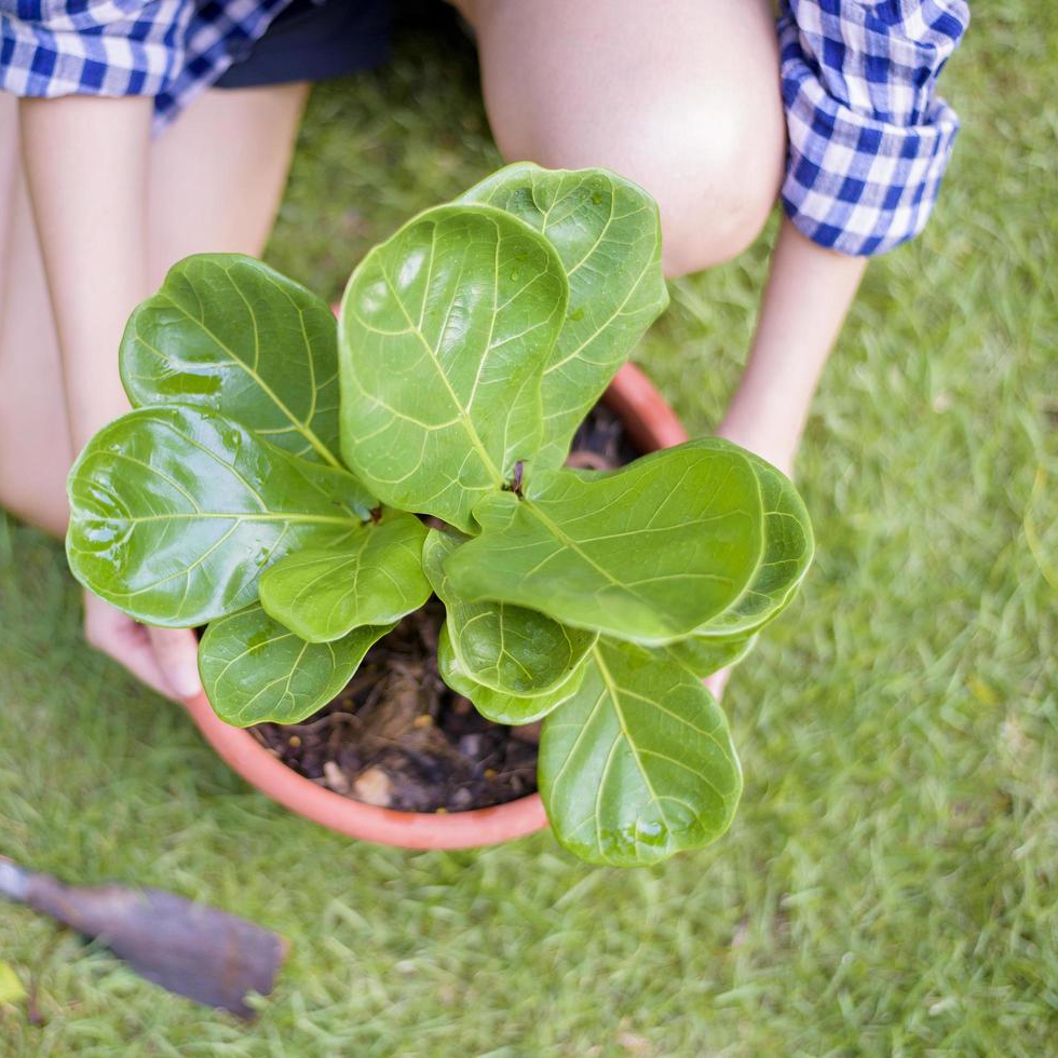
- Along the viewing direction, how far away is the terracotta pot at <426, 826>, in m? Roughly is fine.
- 0.86 metres or so.
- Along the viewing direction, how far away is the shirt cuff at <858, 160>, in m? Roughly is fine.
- 0.79 metres or so.
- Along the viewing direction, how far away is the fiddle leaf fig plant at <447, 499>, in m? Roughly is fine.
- 0.64 metres or so.
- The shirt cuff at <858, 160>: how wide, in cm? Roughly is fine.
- I'd put it at 13 centimetres.
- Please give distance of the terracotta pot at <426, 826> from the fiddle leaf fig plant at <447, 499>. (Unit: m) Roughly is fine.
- 0.28 metres or so.
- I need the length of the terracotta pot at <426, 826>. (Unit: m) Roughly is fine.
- Roughly 0.30 metres.
